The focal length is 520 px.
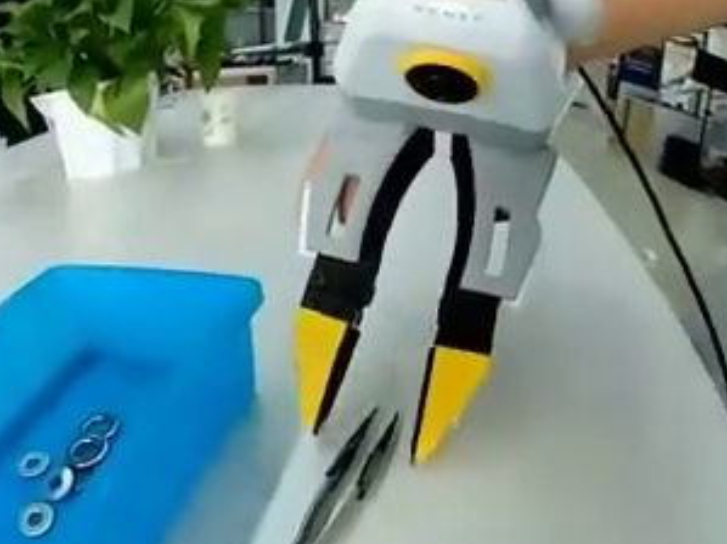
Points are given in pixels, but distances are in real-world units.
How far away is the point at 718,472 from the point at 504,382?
0.12 m

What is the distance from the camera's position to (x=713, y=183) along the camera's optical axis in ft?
13.98

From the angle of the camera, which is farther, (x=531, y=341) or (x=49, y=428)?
(x=531, y=341)

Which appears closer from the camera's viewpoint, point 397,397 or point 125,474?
point 125,474

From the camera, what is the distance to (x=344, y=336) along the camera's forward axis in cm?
19.2

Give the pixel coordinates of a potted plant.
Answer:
[98,35]

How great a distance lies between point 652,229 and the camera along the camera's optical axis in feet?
9.84

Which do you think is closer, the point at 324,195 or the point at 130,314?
the point at 324,195

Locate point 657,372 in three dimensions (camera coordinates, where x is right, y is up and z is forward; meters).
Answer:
(0.170, -0.049, 0.257)

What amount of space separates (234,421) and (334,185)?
106 mm

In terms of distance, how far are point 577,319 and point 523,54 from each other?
0.704 ft

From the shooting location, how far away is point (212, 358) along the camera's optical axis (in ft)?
0.59

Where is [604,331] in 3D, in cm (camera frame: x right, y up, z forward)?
(15.0, -3.1, 29.5)

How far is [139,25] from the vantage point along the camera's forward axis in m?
0.51

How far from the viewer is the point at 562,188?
0.60m

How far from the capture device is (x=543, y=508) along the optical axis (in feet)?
0.56

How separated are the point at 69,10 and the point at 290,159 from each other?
348 mm

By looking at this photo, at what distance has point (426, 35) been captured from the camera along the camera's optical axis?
0.440 feet
